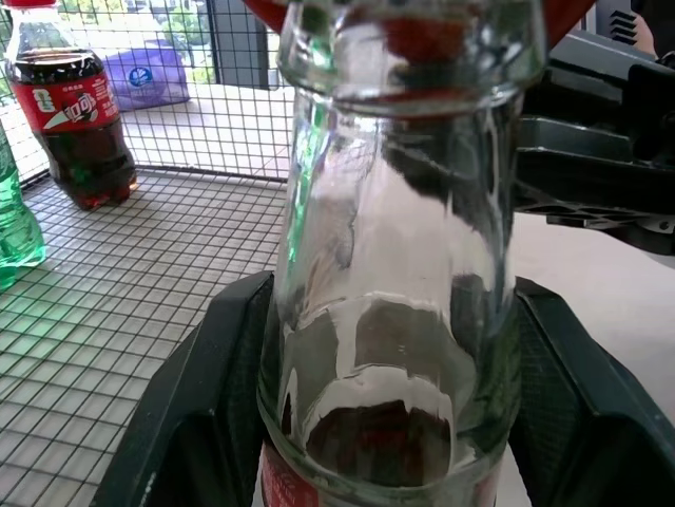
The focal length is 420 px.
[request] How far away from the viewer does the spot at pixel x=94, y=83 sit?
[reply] 283 mm.
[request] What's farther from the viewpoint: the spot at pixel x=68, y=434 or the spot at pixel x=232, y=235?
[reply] The spot at pixel x=232, y=235.
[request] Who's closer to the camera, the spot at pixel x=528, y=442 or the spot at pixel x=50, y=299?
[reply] The spot at pixel x=528, y=442.
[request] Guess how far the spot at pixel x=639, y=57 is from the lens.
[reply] 87 mm.
